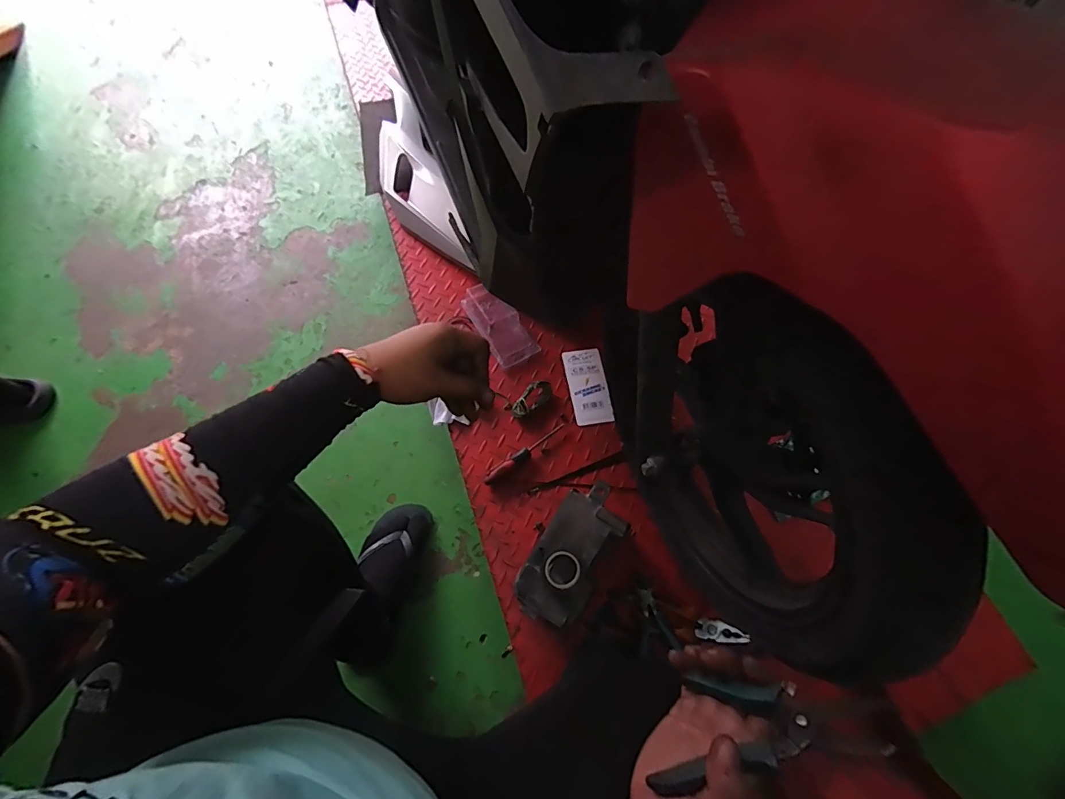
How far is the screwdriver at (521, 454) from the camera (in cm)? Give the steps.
Edge pixels: (483, 480), (564, 426)
Real size across the view ≈ 16.0 cm
Apparent size = √((564 − 483)² + (480 − 426)²) = 97 px
Focal length ≈ 450 px
Distance = focal length × real size ÷ apparent size = 450 × 16.0 ÷ 97 = 74.2 cm
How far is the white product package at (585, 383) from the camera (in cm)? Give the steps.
Edge pixels: (578, 349), (596, 425)
Real size across the view ≈ 13.9 cm
Apparent size = √((596 − 578)² + (425 − 349)²) = 78 px
Distance = focal length × real size ÷ apparent size = 450 × 13.9 ÷ 78 = 80.2 cm
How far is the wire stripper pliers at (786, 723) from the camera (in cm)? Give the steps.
Edge pixels: (652, 790), (891, 743)
Real size across the view ≈ 16.6 cm
Apparent size = √((891 − 652)² + (790 − 743)²) = 244 px
Distance = focal length × real size ÷ apparent size = 450 × 16.6 ÷ 244 = 30.6 cm
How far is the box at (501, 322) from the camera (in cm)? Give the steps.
Edge pixels: (473, 286), (524, 362)
Real size across the view ≈ 17.0 cm
Apparent size = √((524 − 473)² + (362 − 286)²) = 92 px
Distance = focal length × real size ÷ apparent size = 450 × 17.0 ÷ 92 = 83.2 cm
